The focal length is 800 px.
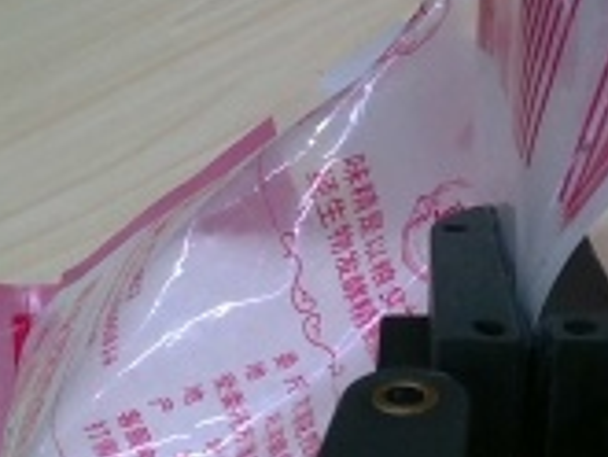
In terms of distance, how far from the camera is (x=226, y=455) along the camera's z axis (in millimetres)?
143

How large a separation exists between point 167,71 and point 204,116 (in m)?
0.031

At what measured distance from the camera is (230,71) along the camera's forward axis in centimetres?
27.6

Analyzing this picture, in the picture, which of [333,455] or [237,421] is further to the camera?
[237,421]

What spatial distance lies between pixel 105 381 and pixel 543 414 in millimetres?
94

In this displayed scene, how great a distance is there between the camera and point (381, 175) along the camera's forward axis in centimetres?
14.1

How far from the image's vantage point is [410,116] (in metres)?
0.138

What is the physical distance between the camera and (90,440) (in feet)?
0.497

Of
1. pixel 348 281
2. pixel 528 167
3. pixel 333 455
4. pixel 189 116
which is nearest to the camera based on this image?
pixel 333 455

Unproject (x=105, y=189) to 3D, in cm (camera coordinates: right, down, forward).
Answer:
(-5.9, -1.1, 26.0)

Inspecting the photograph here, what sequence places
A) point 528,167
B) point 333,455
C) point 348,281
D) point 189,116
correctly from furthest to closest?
point 189,116
point 348,281
point 528,167
point 333,455

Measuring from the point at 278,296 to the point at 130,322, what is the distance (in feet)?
0.091

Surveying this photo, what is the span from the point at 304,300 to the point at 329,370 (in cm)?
1.3

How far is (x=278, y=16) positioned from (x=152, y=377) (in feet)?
0.557

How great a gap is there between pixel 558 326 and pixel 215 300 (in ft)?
0.264

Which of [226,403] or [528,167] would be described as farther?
[226,403]

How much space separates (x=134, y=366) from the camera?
15.2cm

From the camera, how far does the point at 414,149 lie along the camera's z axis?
0.138 metres

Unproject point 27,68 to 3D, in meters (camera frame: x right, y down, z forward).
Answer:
(-0.098, -0.058, 0.317)

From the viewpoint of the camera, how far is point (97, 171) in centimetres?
26.6

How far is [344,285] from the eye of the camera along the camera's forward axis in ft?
0.468

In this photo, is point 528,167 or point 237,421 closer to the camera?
point 528,167

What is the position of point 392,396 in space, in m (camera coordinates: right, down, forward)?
(0.009, 0.016, 0.077)
